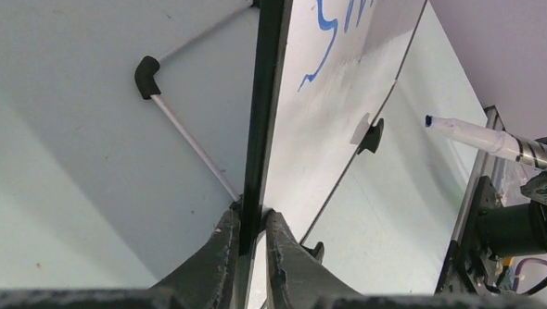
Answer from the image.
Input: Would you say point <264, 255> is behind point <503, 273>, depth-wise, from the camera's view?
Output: No
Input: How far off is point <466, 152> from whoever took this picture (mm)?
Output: 587 millimetres
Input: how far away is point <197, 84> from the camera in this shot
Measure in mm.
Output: 264 millimetres
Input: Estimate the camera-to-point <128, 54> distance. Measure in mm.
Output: 234 millimetres
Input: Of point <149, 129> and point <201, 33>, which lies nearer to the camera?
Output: Point <149, 129>
